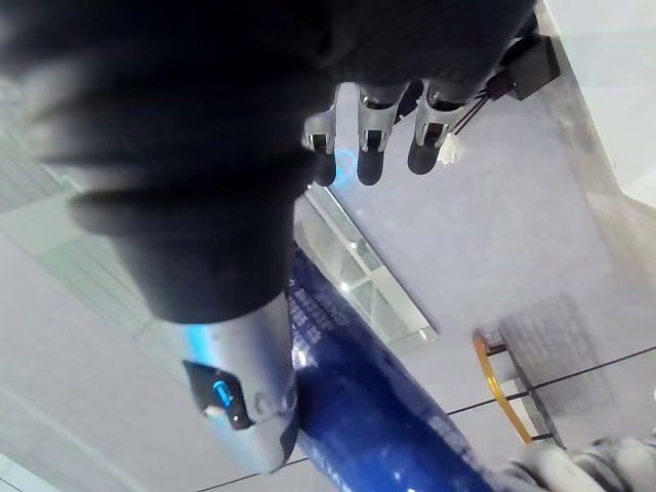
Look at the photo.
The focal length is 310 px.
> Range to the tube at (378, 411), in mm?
about 82 mm
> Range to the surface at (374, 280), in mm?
about 563 mm
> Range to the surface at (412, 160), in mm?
about 163 mm
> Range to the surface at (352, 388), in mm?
about 86 mm
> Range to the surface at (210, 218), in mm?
about 53 mm
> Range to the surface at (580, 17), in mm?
about 247 mm
